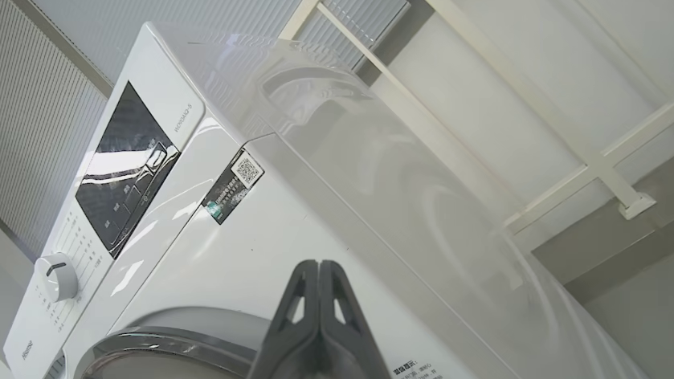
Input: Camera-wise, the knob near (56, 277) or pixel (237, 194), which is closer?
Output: pixel (237, 194)
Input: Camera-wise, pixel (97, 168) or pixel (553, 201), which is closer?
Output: pixel (97, 168)
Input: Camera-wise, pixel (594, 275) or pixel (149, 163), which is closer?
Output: pixel (149, 163)
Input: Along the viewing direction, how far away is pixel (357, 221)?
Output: 31.5 centimeters
